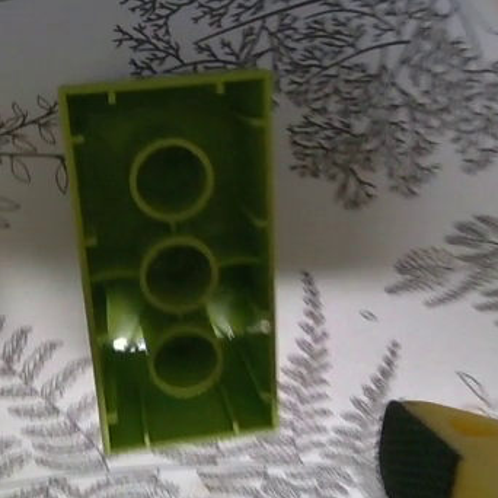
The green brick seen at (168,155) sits 2 in from the gripper's fingertips.
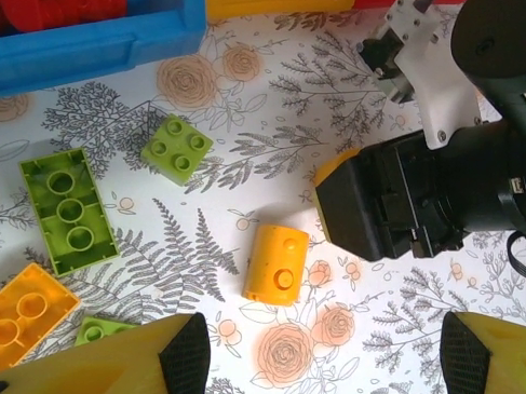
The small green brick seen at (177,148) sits 7 in from the gripper's fingertips.
